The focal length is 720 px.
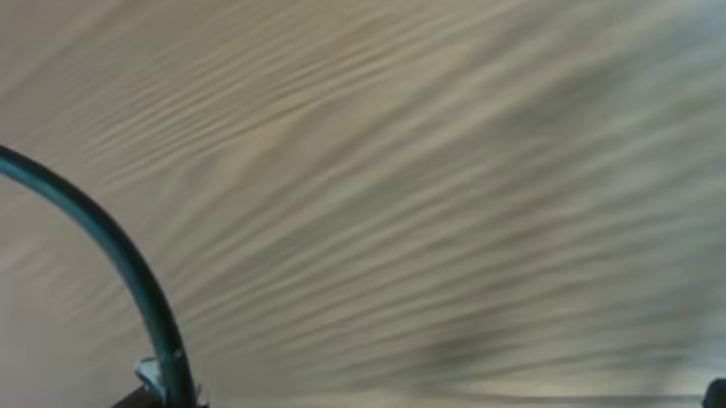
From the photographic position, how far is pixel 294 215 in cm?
32.2

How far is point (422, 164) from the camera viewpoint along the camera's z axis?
27.0cm

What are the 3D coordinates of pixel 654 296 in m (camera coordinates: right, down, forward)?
(0.092, 0.029, 0.217)

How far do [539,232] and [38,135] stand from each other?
34.2 centimetres

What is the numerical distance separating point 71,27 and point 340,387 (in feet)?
0.825

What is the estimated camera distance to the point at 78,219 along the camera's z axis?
0.447 m

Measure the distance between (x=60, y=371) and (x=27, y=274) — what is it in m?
0.067

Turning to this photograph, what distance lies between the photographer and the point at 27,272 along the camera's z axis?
1.646ft

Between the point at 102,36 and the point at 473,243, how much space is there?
0.247 meters

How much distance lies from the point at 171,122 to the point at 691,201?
10.12 inches

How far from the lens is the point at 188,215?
14.70 inches

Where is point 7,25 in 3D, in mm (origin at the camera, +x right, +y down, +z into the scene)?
(-215, -111, 464)

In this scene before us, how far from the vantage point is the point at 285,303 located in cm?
33.6

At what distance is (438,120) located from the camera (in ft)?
0.856

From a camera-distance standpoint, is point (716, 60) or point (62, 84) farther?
point (62, 84)

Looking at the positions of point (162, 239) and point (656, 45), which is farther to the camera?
point (162, 239)

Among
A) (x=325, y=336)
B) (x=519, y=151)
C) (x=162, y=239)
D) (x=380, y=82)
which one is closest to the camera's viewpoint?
(x=519, y=151)

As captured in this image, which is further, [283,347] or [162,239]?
[162,239]

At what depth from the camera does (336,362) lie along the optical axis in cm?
32.0

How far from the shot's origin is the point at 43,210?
47.4 centimetres

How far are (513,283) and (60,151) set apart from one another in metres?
0.307

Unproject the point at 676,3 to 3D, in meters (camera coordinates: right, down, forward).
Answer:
(0.092, -0.059, 0.196)

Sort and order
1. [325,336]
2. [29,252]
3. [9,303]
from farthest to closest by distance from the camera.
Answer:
1. [9,303]
2. [29,252]
3. [325,336]
